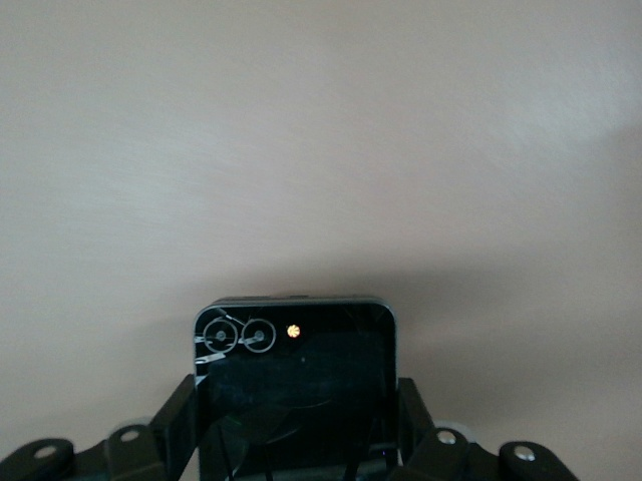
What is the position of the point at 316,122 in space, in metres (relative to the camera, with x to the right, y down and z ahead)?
(-0.004, -0.062, 0.197)

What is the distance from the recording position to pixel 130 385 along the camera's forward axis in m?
0.191

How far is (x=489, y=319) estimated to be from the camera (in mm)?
208

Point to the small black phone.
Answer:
[294,385]

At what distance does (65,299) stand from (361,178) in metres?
0.157

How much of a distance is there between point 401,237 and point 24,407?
202mm

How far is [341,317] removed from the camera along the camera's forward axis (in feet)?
0.447

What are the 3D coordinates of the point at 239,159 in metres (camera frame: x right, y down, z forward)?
(-0.042, -0.042, 0.194)

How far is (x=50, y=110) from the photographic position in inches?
7.25

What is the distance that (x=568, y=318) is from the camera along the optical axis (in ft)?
0.698

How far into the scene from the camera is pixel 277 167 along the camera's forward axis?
0.196 meters

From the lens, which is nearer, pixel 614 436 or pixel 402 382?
pixel 402 382

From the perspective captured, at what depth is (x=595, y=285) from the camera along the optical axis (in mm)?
214

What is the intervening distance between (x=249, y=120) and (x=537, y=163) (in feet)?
0.506

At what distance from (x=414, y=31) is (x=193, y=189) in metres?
0.140

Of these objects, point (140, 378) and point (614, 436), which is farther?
point (614, 436)

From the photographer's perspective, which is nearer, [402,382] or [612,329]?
[402,382]

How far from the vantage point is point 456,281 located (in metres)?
0.206
